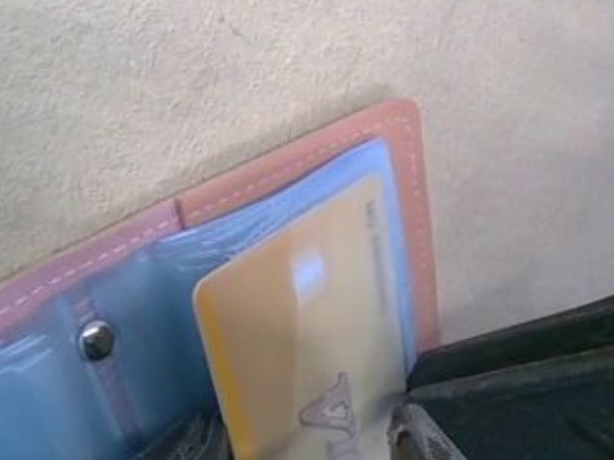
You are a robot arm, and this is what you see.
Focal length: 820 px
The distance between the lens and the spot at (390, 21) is 173 mm.
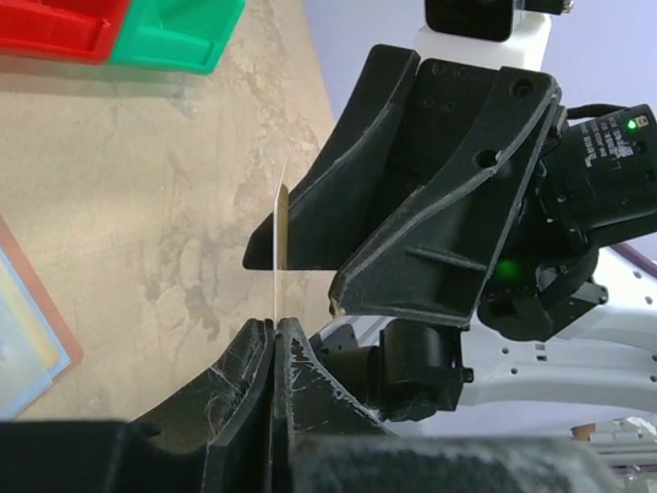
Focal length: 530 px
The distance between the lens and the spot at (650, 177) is 246 mm.
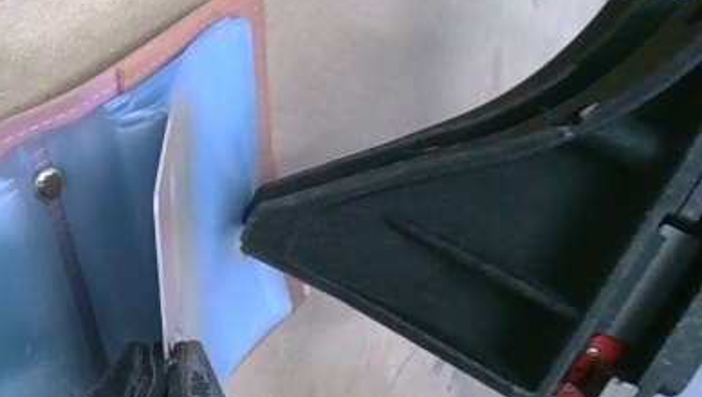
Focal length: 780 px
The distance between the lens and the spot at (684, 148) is 176 mm.
